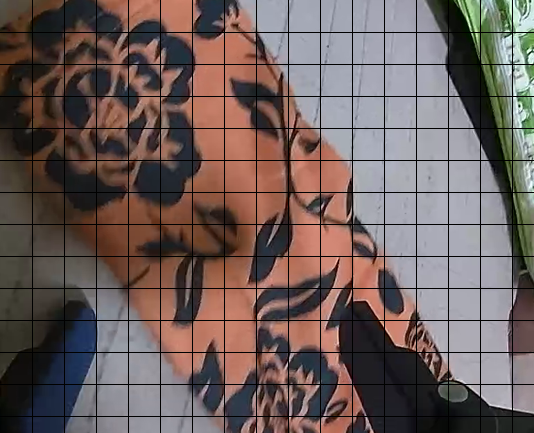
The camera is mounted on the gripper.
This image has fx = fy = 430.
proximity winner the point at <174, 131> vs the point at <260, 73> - the point at <174, 131>
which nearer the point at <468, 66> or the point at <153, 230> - the point at <153, 230>
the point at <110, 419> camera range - 10 centimetres
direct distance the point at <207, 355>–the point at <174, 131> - 7 centimetres
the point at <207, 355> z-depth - 13 centimetres
